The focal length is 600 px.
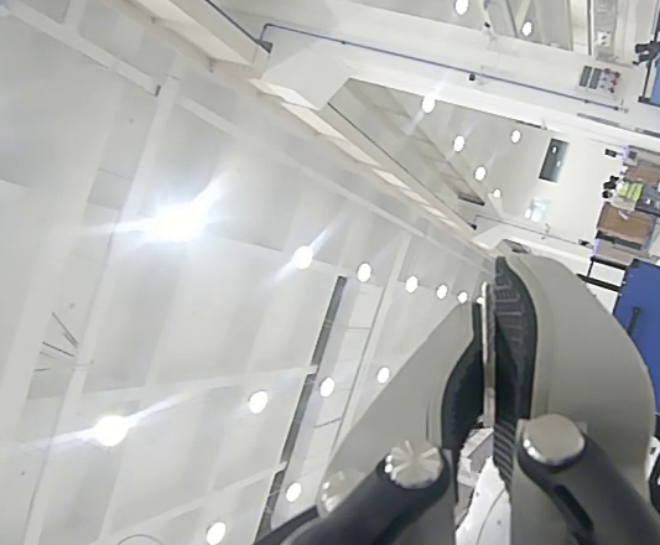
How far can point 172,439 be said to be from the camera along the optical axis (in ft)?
14.418

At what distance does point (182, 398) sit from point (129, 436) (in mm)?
431

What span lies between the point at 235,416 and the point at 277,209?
1672 millimetres

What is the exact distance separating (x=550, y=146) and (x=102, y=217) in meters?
3.647

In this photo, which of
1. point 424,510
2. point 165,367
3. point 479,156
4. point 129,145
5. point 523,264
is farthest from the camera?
point 479,156

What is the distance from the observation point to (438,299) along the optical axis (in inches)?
250.17

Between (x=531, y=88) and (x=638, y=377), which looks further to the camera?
(x=531, y=88)

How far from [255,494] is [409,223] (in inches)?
114.80

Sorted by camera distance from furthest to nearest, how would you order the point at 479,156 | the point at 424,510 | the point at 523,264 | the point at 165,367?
the point at 479,156
the point at 165,367
the point at 523,264
the point at 424,510

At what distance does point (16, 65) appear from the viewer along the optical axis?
295.8cm

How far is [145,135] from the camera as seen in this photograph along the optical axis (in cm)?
357.3

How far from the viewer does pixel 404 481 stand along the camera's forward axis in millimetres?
84

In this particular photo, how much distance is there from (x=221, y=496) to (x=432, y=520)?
5.285 meters

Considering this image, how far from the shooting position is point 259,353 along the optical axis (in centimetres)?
492.2

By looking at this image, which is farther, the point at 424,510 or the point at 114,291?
the point at 114,291

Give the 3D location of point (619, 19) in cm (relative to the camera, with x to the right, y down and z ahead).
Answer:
(275.5, -249.9, 543.2)

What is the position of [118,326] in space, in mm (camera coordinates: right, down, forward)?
(-1279, 315, 3792)

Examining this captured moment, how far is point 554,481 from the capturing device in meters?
0.079

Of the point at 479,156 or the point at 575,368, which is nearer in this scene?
the point at 575,368

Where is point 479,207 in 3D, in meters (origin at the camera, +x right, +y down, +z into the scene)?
(1.368, -0.643, 5.542)

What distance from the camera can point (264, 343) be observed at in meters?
4.937

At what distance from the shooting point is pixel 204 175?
3965mm

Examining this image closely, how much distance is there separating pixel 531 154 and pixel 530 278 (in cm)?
551.5
